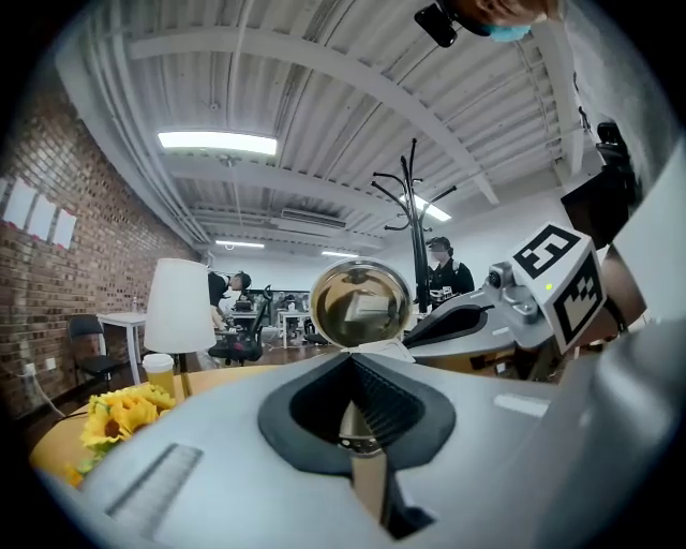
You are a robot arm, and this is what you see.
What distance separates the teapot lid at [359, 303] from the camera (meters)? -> 0.2
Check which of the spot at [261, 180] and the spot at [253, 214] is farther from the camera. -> spot at [253, 214]
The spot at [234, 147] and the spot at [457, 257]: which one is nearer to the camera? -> spot at [234, 147]
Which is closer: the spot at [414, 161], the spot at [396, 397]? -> spot at [396, 397]
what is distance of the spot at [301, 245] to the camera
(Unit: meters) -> 4.6
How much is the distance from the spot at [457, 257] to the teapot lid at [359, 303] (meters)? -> 3.6
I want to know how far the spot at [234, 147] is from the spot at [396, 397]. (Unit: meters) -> 1.9
